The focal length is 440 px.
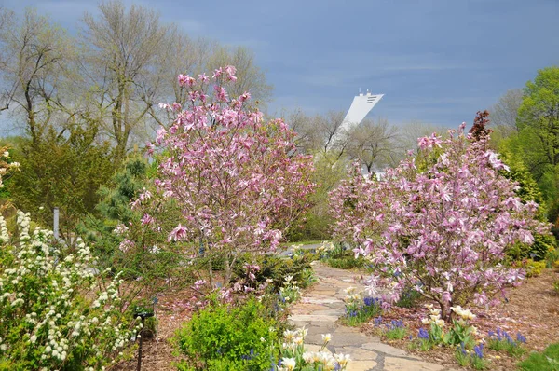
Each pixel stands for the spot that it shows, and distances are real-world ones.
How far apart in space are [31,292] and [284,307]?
9.49 ft

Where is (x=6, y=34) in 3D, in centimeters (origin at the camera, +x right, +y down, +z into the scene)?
(-1419, -784, 2269)

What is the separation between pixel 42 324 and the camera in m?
2.77

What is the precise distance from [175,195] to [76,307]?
2795mm

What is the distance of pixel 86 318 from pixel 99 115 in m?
22.0

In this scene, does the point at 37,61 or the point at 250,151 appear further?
the point at 37,61

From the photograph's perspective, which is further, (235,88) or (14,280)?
(235,88)

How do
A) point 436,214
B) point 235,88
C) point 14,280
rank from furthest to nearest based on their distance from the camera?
point 235,88
point 436,214
point 14,280

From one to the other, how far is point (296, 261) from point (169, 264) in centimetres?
405

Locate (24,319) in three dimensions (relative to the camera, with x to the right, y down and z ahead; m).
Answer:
(-1.69, 0.89, 2.88)

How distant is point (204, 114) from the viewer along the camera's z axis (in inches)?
223

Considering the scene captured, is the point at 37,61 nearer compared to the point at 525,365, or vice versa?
the point at 525,365

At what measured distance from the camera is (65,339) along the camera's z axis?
273 centimetres

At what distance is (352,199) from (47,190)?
763 centimetres

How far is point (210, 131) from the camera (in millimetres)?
5766

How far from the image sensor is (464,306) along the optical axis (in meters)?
5.88

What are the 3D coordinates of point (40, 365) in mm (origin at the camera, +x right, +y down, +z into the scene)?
(-1561, 1178, 2846)

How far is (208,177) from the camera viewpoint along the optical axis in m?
5.79

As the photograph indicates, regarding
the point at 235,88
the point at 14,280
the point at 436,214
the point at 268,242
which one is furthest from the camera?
the point at 235,88

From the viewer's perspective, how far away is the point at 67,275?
3.26 metres

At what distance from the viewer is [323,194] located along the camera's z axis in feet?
60.5

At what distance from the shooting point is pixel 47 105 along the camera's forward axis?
904 inches

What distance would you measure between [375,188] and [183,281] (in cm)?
643
